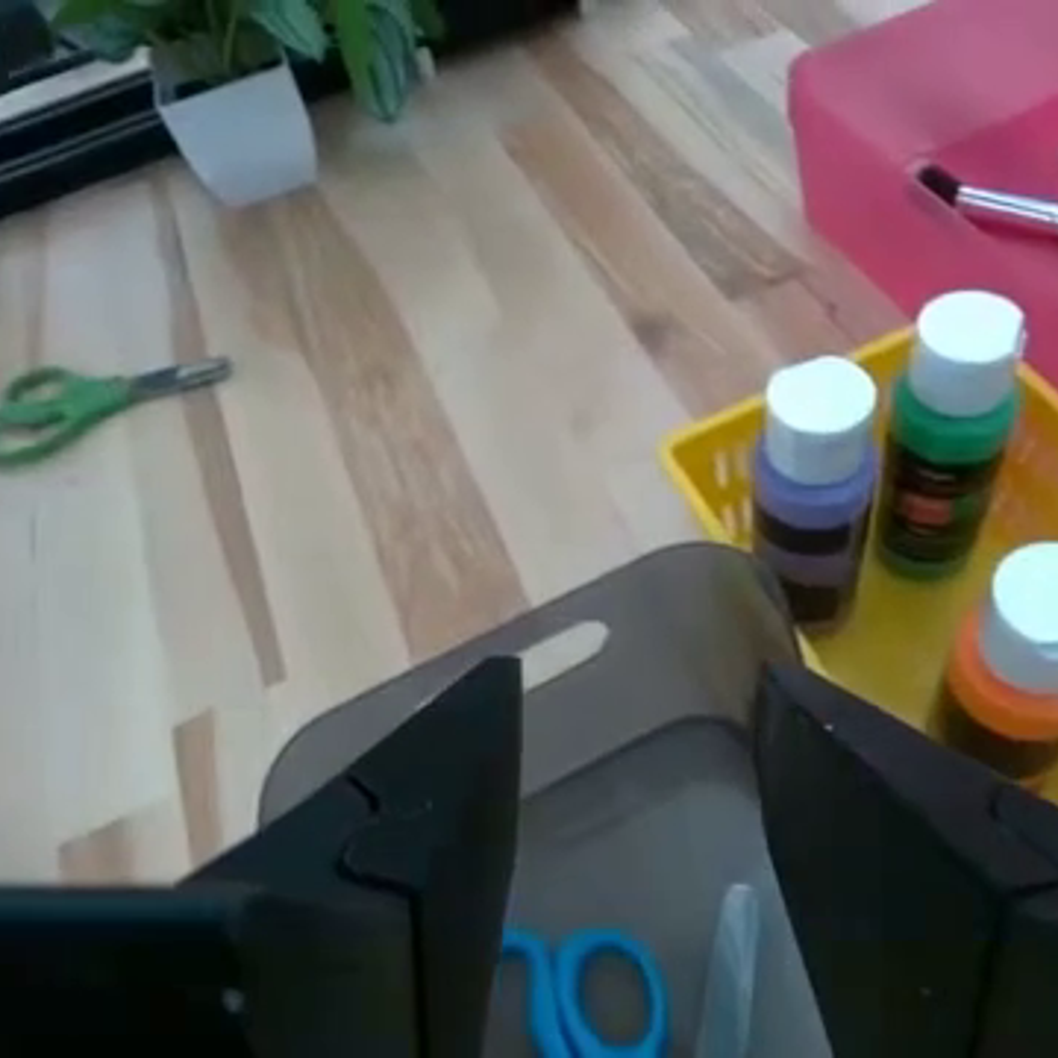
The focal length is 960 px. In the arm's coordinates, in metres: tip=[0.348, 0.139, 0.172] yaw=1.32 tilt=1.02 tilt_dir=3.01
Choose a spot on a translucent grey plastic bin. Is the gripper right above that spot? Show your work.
Translucent grey plastic bin: at (645, 650)
Spot straight below the gripper: (722, 1005)
Error right in the picture ≈ -0.011 m
Error up in the picture ≈ 0.087 m
Picture right, in the arm's axes = (cos(yaw), sin(yaw)) = (cos(1.32), sin(1.32)) = (0.248, 0.969)
Picture up, in the arm's axes = (-sin(yaw), cos(yaw)) = (-0.969, 0.248)
Move = error right × picture right + error up × picture up = -0.011 × (0.248, 0.969) + 0.087 × (-0.969, 0.248) = (-0.087, 0.011) m
New position = tip + move = (0.348, 0.139) + (-0.087, 0.011) = (0.261, 0.150) m
Length of the move = √((-0.087)² + 0.011²) = 0.088 m
Lined up (within 0.02 m)? 0.088 ≥ 0.02, so no
